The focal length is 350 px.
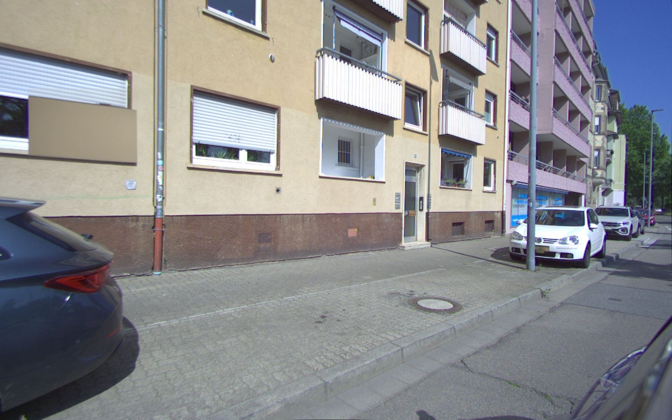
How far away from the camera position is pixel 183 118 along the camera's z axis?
20.4 ft

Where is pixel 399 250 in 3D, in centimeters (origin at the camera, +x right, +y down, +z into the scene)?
(200, 126, 1016)

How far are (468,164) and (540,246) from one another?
627 cm

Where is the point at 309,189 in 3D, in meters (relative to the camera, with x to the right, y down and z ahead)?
(-0.52, -0.39, 8.25)

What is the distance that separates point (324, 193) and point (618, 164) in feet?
193

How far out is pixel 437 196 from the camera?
40.1ft

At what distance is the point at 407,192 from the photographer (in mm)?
12721

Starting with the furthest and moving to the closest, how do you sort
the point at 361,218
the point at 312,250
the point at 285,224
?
the point at 361,218, the point at 312,250, the point at 285,224

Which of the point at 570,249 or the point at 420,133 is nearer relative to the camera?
the point at 570,249

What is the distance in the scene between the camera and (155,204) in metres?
6.00

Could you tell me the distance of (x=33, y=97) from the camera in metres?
4.94

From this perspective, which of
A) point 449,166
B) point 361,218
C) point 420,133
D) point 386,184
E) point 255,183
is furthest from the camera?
point 449,166

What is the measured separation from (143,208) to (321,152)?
4.12m

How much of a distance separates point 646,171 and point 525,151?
66201 millimetres

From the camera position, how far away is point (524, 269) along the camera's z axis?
312 inches

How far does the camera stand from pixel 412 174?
12.3 m

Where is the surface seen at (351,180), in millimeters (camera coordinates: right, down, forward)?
(528, -648, 9199)

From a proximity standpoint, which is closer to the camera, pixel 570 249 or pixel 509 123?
pixel 570 249

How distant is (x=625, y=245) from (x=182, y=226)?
51.2ft

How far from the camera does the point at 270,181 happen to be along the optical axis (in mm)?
7493

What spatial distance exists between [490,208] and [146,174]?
45.4 ft

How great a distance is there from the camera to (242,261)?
707 centimetres

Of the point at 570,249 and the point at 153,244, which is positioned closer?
the point at 153,244
